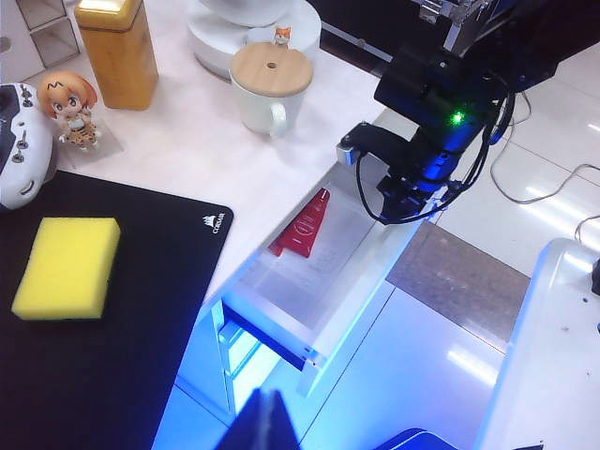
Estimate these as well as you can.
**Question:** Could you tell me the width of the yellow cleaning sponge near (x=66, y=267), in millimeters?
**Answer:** 73 mm

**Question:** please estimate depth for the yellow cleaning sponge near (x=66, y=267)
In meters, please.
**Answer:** 0.396 m

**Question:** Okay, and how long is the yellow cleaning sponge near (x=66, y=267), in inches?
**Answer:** 4.0 in

